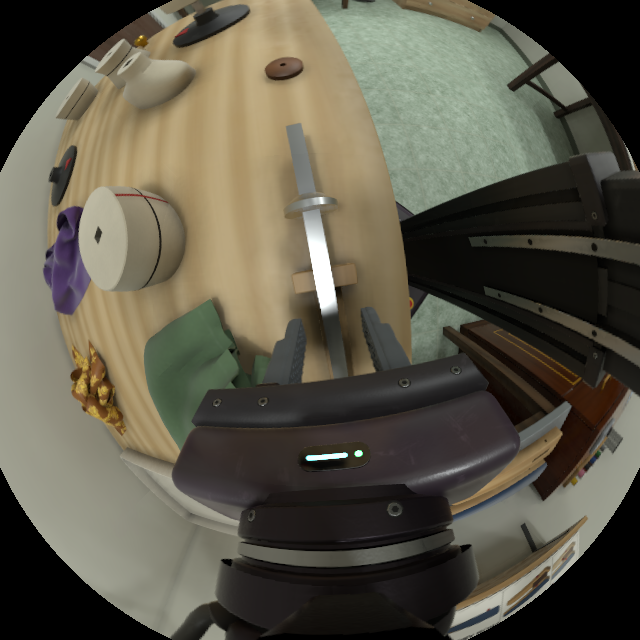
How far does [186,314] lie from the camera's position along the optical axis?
0.589 ft

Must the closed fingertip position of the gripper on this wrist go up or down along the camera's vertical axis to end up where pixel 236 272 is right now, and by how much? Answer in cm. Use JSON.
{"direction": "up", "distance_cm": 4.7}

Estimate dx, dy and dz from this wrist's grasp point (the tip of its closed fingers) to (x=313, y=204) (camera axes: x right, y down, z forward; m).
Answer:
(-0.014, -0.076, -0.043)

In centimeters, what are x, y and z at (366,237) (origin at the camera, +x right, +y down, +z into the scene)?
(4.0, -7.0, 16.9)

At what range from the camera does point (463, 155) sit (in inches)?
27.70

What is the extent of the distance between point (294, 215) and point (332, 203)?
0.099 ft

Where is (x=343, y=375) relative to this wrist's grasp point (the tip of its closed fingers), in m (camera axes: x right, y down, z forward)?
(0.010, 0.042, 0.006)

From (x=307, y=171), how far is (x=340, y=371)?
156mm

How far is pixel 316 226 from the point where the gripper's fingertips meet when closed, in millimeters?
74

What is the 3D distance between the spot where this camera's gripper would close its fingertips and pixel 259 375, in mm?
83

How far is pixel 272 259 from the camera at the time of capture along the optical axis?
0.178 meters

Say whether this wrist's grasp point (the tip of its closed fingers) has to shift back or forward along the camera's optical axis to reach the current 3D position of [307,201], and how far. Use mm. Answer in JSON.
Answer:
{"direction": "back", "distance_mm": 44}

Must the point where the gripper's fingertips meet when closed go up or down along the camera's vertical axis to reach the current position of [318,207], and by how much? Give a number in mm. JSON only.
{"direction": "up", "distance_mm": 79}

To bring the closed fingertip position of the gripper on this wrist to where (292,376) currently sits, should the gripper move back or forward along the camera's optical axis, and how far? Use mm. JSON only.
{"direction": "back", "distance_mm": 58}

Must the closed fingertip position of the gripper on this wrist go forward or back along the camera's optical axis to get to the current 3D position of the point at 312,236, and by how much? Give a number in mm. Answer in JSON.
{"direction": "back", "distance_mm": 24}

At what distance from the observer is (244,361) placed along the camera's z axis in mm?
210

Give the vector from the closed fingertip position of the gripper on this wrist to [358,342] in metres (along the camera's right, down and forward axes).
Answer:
(0.027, 0.018, 0.034)

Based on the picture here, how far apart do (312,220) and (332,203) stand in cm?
1.9

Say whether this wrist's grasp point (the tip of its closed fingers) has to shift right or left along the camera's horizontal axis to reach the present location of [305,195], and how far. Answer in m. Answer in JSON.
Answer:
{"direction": "left", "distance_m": 0.019}

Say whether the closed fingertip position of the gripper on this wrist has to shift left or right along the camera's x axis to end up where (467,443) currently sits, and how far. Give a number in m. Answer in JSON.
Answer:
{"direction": "right", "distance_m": 0.029}
